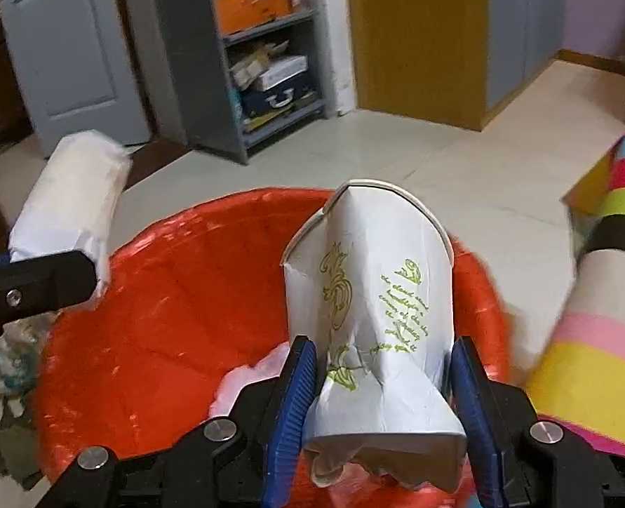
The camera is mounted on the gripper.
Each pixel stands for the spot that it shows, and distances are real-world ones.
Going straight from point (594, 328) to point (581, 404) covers 0.05 m.
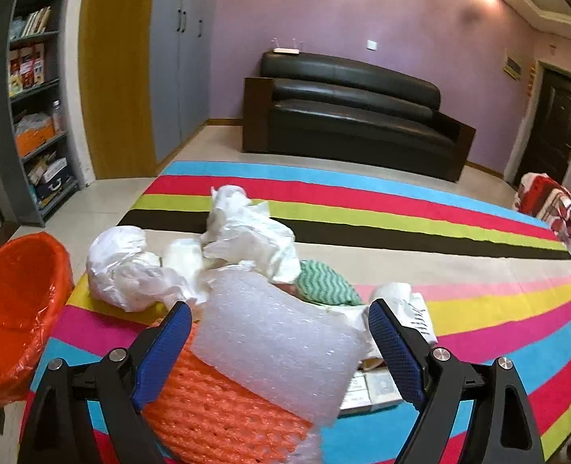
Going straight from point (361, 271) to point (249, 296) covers 0.18 m.
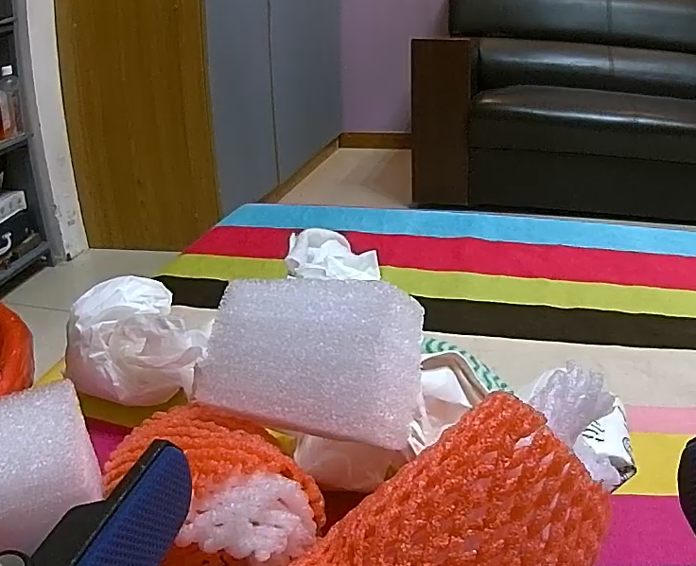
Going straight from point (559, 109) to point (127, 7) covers 1.26 m.
